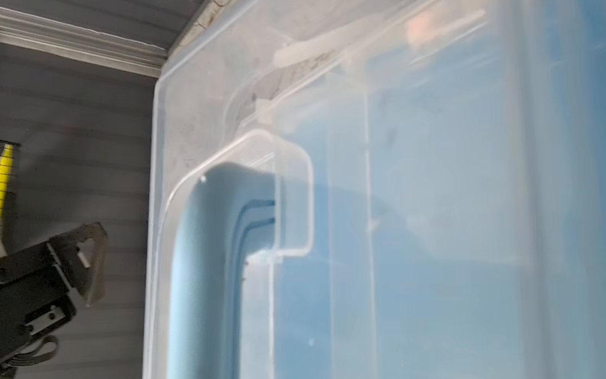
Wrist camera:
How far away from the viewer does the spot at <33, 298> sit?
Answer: about 251 mm
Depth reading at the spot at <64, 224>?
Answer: about 653 mm
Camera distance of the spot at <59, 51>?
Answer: about 678 mm
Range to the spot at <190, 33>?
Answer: about 633 mm
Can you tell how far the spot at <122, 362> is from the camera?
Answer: about 697 mm
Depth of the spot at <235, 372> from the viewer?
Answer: about 66 mm
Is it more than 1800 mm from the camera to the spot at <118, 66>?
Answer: no
